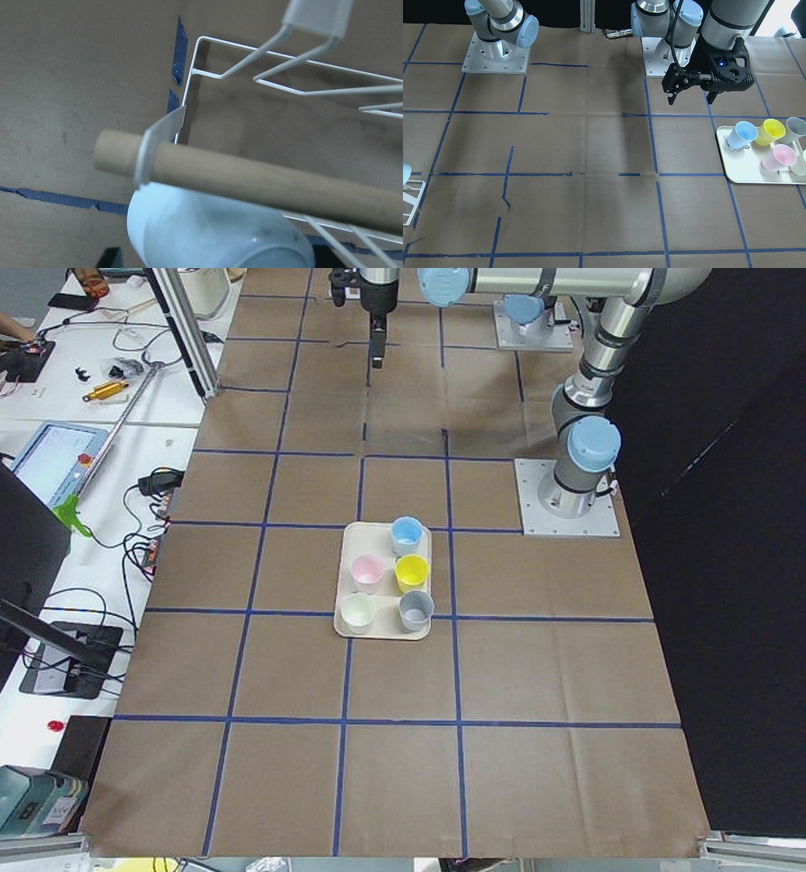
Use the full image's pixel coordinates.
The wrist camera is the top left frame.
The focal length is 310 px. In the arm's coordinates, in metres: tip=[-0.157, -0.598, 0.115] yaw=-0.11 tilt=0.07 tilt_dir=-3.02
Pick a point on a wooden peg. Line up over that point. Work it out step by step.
Wooden peg: at (277, 182)
Spot straight below the gripper: (214, 193)
Error right in the image: about 0.019 m
Error up in the image: about 0.054 m
Image right, in the arm's axes = (cos(yaw), sin(yaw)) = (cos(-0.11), sin(-0.11)) = (0.994, -0.110)
Image up, in the arm's axes = (-sin(yaw), cos(yaw)) = (0.110, 0.994)
Move = error right * image right + error up * image up = 0.019 * (0.994, -0.110) + 0.054 * (0.110, 0.994) = (0.025, 0.052) m
Target = tip + move = (-0.157, -0.598) + (0.025, 0.052) = (-0.132, -0.546) m
Distance to move = sqrt(0.025^2 + 0.052^2) = 0.058 m
Lined up before the move (within 0.02 m)? 0.058 >= 0.02, so no
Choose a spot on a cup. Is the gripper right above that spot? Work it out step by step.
Cup: at (210, 248)
Spot straight below the gripper: (214, 193)
Error right in the image: about -0.001 m
Error up in the image: about 0.020 m, after correcting for the viewing angle (in raw pixels, the point is below the landing spot)
Image right, in the arm's axes = (cos(yaw), sin(yaw)) = (cos(-0.11), sin(-0.11)) = (0.994, -0.110)
Image up, in the arm's axes = (-sin(yaw), cos(yaw)) = (0.110, 0.994)
Move = error right * image right + error up * image up = -0.001 * (0.994, -0.110) + 0.020 * (0.110, 0.994) = (0.001, 0.020) m
Target = tip + move = (-0.157, -0.598) + (0.001, 0.020) = (-0.156, -0.578) m
Distance to move = sqrt(0.001^2 + 0.020^2) = 0.02002 m
Lined up (within 0.02 m)? 0.02002 >= 0.02, so no
